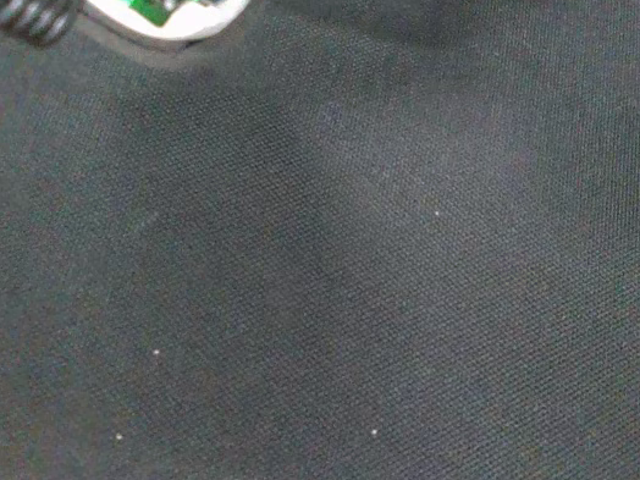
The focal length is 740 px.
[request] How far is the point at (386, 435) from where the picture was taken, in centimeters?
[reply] 11.9 centimeters from the camera.
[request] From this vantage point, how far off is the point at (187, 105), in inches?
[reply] 5.3 inches from the camera.
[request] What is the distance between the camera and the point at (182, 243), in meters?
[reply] 0.125 meters or so.
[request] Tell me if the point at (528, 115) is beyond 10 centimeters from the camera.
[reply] yep
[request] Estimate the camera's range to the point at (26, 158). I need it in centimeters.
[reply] 12.6 centimeters.
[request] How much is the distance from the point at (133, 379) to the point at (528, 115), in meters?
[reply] About 0.087 meters.
